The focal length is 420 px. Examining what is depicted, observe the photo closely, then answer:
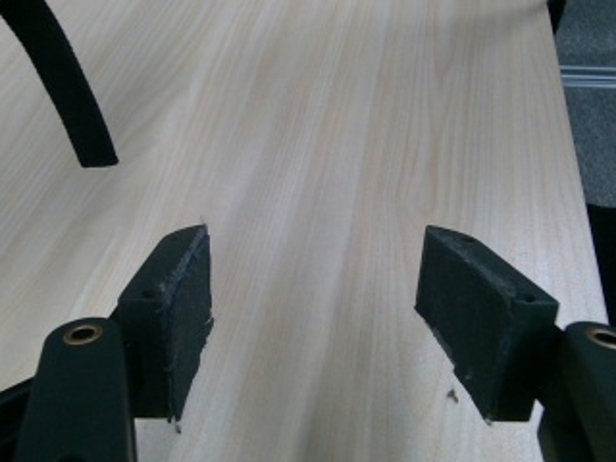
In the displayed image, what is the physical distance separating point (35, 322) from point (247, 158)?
0.139m

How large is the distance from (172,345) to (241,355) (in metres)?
0.108

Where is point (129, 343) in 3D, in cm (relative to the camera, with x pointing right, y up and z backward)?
(-3.2, -2.0, -7.2)

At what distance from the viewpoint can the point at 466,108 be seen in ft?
0.828

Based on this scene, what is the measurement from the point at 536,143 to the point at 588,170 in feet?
3.193

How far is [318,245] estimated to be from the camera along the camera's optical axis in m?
0.206

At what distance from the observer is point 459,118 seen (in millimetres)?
248

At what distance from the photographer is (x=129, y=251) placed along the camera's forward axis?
21.3cm

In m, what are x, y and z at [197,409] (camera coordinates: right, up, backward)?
(-0.045, -0.072, -0.166)

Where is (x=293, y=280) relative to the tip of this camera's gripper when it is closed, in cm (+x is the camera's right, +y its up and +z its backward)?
(-0.9, -1.5, -8.2)

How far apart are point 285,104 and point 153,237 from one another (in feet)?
0.395

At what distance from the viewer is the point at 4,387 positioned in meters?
0.176

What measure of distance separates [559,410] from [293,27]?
1.036 feet

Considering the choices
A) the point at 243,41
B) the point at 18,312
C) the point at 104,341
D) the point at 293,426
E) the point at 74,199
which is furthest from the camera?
the point at 243,41

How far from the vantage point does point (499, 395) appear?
0.253 feet

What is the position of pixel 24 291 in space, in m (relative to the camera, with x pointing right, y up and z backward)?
(-0.146, -0.031, -0.204)

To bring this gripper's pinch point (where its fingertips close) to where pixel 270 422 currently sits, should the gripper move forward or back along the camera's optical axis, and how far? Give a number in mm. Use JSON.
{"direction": "forward", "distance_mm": 47}

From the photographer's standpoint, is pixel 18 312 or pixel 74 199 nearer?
pixel 18 312

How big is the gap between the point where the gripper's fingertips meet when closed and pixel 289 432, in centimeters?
8.3

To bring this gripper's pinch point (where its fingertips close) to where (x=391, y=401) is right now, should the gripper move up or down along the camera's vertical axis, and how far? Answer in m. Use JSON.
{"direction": "down", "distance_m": 0.058}

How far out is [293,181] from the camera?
23.1 centimetres

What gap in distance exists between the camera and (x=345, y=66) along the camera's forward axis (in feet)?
0.938

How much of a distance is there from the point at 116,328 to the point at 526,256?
0.593 feet

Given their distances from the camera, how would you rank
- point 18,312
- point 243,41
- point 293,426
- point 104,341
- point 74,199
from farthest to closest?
point 243,41
point 74,199
point 18,312
point 293,426
point 104,341

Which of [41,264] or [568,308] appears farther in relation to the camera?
[41,264]

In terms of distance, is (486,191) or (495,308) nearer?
(495,308)

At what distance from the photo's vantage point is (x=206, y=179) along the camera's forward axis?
9.35 inches
